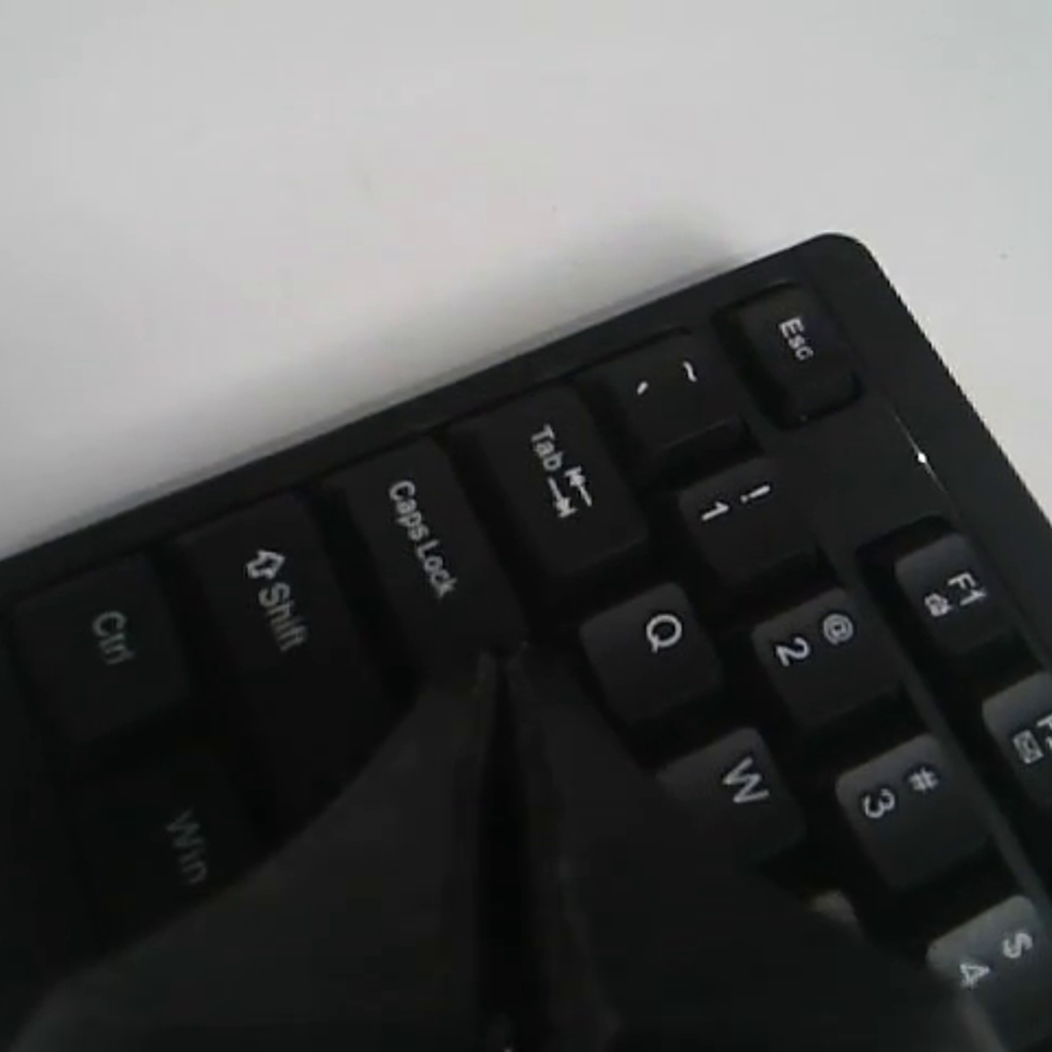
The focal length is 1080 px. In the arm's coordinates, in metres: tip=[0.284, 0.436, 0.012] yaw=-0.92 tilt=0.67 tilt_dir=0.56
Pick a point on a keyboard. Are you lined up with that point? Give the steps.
Keyboard: at (737, 498)
Spot straight below the gripper: (481, 792)
Offset right in the image ≈ 0.031 m
Offset up in the image ≈ 0.036 m
Image right, in the arm's axes = (cos(yaw), sin(yaw)) = (cos(-0.92), sin(-0.92)) = (0.606, -0.796)
Image up, in the arm's axes = (-sin(yaw), cos(yaw)) = (0.796, 0.606)
Move = offset right × image right + offset up × image up = 0.031 × (0.606, -0.796) + 0.036 × (0.796, 0.606) = (0.047, -0.003) m
Goal = tip + move = (0.284, 0.436) + (0.047, -0.003) = (0.331, 0.433) m
Length of the move = √(0.047² + (-0.003)²) = 0.047 m
Lined up (within 0.02 m)? 0.047 ≥ 0.02, so no
